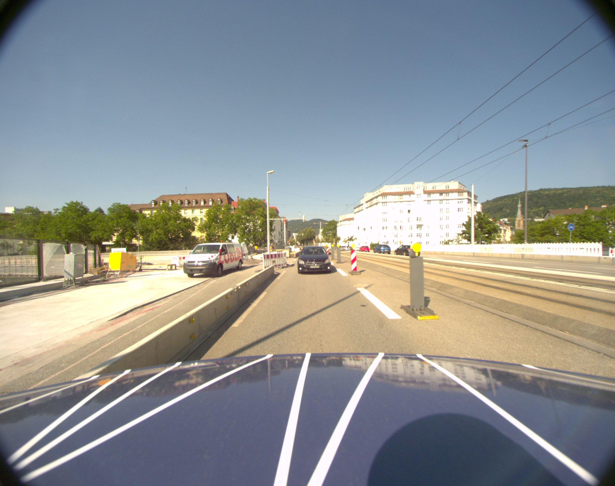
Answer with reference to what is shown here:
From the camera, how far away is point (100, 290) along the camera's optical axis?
30.3 feet

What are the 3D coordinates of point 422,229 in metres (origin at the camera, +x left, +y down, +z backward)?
(-40.07, -5.55, -76.08)

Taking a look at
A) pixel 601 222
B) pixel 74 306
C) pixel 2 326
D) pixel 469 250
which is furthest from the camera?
pixel 601 222

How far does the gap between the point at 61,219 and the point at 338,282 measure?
308 ft

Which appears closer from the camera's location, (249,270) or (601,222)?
(249,270)

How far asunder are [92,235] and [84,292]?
3122 inches

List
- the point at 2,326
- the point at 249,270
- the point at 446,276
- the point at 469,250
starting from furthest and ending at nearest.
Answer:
the point at 469,250, the point at 249,270, the point at 446,276, the point at 2,326

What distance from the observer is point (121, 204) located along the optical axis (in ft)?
225

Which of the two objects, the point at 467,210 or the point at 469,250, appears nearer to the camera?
the point at 469,250

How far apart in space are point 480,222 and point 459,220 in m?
20.6

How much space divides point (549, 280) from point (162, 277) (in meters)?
18.8

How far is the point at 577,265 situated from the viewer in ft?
48.0

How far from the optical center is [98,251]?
16028 mm

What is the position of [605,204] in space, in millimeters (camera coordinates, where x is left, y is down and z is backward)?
(-71405, -9701, -51881)

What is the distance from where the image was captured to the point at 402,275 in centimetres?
946

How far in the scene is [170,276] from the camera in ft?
44.9

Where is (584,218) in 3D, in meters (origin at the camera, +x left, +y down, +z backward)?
(-63.30, -6.13, -49.65)

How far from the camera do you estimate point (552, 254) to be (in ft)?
57.5

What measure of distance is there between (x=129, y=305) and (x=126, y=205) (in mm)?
82008

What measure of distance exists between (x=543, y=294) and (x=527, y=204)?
80.0ft

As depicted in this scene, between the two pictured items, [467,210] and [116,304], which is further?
[467,210]

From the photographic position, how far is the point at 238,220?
62337 mm

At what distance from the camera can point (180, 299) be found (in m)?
7.22
